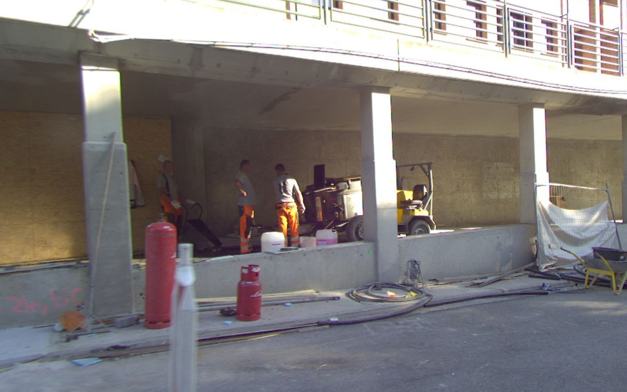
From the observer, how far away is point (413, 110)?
33.2 ft

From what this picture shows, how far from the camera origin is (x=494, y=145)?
14836 mm

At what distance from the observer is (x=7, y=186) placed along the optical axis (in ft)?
27.2

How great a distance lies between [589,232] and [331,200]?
247 inches

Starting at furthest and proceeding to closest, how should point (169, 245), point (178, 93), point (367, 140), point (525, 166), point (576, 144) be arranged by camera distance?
point (576, 144)
point (525, 166)
point (178, 93)
point (367, 140)
point (169, 245)

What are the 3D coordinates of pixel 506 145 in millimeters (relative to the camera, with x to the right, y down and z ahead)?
(7181, -1797, 15176)

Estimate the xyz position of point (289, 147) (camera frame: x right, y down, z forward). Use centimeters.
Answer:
(-64, -126, 1150)

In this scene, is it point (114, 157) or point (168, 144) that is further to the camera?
point (168, 144)

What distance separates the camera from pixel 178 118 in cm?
1009

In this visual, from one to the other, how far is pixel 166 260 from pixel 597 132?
17.7 meters

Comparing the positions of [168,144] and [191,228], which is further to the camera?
[168,144]

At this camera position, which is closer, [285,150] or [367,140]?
[367,140]

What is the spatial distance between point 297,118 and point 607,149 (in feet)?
50.0

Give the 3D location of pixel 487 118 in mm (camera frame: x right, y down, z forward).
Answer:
(4955, -2129, 11685)

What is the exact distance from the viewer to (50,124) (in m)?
8.60

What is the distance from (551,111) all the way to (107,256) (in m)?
11.1

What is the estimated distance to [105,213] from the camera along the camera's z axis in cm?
527

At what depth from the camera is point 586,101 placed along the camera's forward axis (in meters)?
9.45

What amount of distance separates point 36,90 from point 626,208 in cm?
1345

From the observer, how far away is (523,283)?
7.08 m

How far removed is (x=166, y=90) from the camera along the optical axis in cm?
751

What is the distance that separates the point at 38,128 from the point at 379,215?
22.0 feet

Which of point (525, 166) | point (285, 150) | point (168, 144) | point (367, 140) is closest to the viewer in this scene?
point (367, 140)
